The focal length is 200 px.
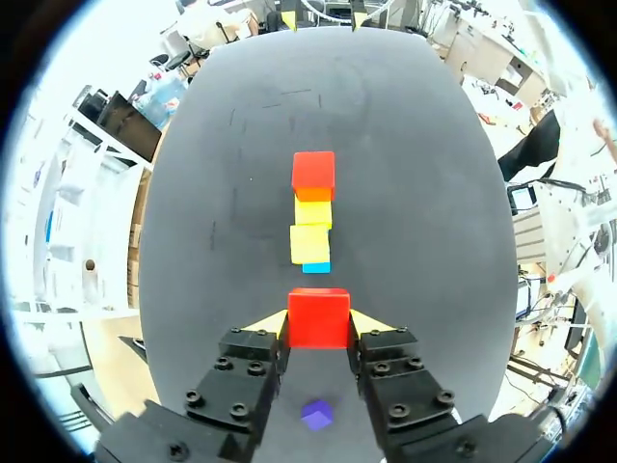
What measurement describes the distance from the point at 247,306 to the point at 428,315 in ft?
0.788

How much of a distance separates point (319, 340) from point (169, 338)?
12.16 inches

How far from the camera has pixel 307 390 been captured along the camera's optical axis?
219 mm

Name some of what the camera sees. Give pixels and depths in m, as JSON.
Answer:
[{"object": "red cube", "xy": [318, 316], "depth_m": 0.101}]

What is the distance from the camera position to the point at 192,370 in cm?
22.9

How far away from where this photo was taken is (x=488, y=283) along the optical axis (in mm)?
223

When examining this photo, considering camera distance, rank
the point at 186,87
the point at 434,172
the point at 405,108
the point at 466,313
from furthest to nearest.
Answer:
the point at 186,87 → the point at 405,108 → the point at 434,172 → the point at 466,313

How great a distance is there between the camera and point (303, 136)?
0.284 m

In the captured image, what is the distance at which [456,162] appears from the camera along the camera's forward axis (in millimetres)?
261

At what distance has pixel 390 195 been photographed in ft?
0.847

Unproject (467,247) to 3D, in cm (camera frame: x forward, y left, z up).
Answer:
(23.7, -21.6, -1.6)

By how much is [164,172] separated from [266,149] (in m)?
0.218

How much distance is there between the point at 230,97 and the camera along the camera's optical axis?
0.316 metres

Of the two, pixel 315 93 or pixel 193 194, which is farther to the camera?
pixel 315 93

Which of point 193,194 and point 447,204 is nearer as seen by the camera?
point 447,204

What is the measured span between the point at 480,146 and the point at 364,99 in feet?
0.781

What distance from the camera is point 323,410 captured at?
190mm

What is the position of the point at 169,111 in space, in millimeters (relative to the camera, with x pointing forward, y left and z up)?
(1217, 1365, 1145)
